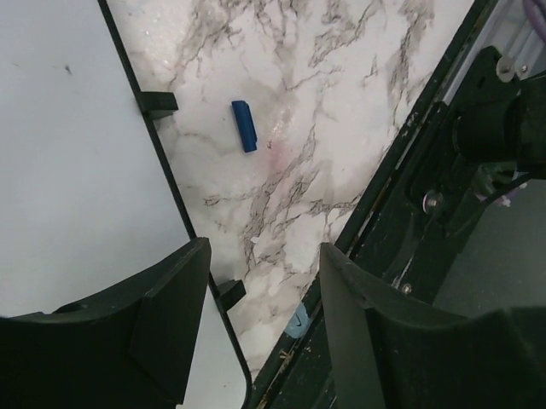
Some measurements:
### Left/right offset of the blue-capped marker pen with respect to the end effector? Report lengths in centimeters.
2.0 cm to the left

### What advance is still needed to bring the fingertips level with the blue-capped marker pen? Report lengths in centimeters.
15.2 cm

